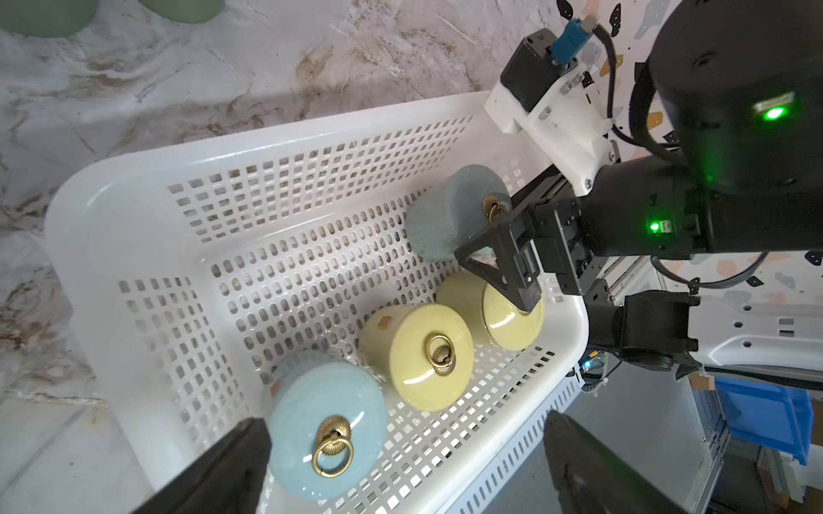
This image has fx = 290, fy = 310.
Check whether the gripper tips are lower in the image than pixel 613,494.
No.

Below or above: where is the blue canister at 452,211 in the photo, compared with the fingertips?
Above.

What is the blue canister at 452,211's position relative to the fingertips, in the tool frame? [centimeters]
Right by 4.0 centimeters, then up by 1.6 centimeters, then forward by 18.0 centimeters.

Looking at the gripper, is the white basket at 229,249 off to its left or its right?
Left.

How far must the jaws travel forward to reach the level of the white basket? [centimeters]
~16.1 centimeters.

